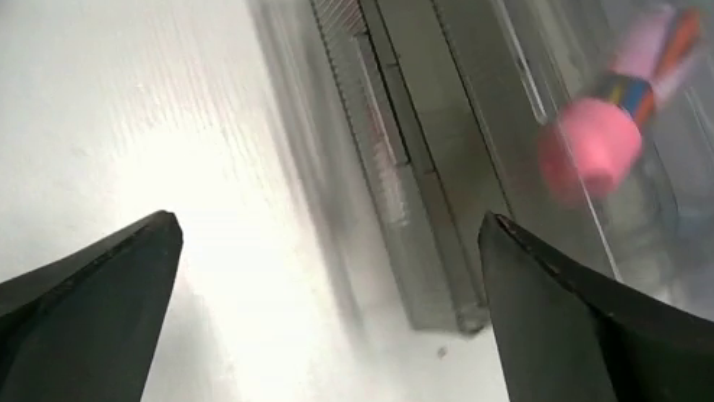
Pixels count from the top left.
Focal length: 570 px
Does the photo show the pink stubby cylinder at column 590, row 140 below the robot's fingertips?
No.

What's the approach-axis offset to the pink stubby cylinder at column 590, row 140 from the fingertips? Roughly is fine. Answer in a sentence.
The forward offset of the pink stubby cylinder at column 590, row 140 from the gripper's fingertips along the gripper's pointing direction is 9 cm.

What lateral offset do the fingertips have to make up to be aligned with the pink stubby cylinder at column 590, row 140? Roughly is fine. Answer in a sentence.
Taken left-right from the claw, the pink stubby cylinder at column 590, row 140 is located 11 cm right.

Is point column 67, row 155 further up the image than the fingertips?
Yes.

